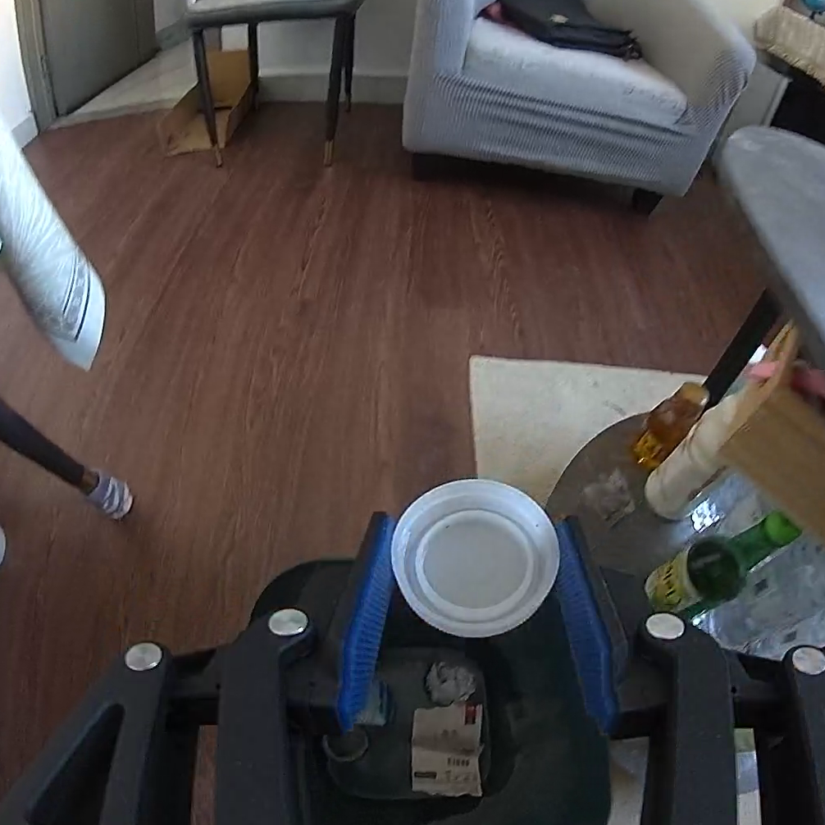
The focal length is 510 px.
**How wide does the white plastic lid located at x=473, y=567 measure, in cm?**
3.9 centimetres.

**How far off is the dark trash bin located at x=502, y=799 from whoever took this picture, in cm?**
40.8 centimetres.

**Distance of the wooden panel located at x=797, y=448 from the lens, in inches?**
10.4 inches.

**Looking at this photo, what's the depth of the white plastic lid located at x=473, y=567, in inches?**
4.6 inches.

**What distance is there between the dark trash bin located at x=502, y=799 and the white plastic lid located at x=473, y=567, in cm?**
48.1 centimetres.

